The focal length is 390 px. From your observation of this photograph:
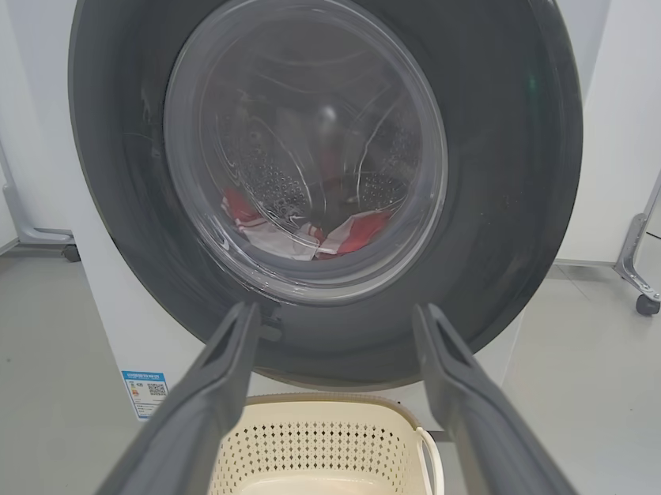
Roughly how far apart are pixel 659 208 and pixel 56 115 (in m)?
2.12

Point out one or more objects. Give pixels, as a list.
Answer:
- red-and-white clothes (351, 230)

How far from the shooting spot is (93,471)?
0.54 metres

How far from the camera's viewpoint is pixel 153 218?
40.8 cm

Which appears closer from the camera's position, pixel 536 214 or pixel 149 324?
pixel 536 214

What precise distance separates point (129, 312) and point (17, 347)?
1.480 feet

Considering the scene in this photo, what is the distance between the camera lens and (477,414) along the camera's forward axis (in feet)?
0.24

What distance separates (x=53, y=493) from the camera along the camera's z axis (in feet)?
1.67

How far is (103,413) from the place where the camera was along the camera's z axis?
627 millimetres

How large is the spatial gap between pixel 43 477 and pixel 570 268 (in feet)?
4.15

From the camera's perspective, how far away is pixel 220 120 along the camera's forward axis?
1.327 feet

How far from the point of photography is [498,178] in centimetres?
27.1

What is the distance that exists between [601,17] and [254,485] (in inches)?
25.58

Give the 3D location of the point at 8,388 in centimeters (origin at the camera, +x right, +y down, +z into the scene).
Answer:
(-55.8, 24.4, 66.7)

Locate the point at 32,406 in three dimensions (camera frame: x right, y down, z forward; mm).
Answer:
(-488, 262, 632)

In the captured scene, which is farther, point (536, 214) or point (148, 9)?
point (148, 9)

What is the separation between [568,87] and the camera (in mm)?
225

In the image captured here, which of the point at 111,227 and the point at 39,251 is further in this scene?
the point at 39,251
